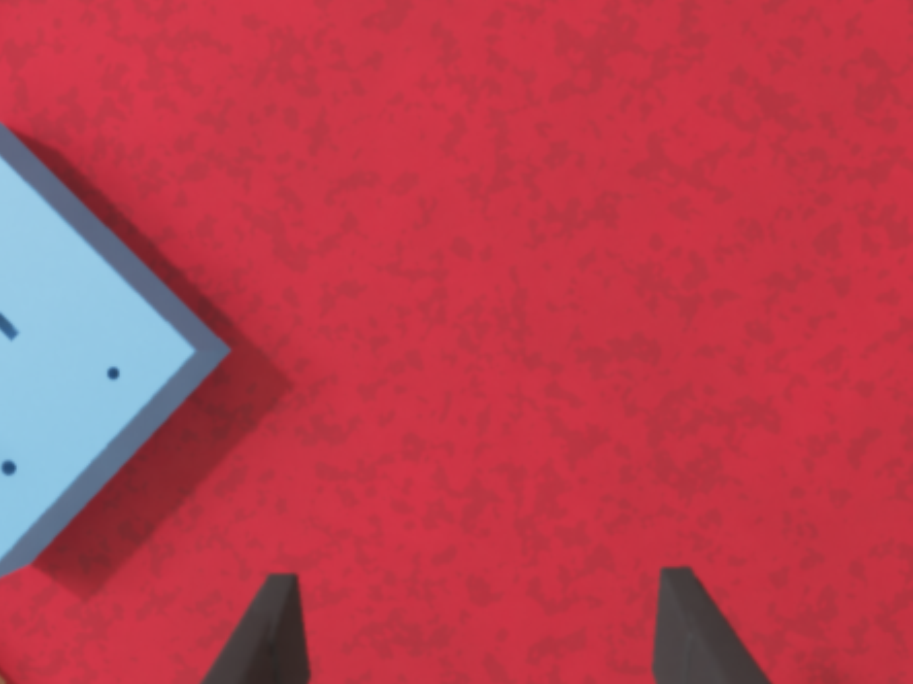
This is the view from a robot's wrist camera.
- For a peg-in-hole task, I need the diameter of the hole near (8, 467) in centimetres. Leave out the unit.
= 0.5
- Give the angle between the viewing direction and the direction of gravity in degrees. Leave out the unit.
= 4
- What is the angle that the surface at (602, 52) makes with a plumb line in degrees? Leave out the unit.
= 90
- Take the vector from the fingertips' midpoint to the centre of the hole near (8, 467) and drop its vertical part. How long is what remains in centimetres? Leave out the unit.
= 15.8
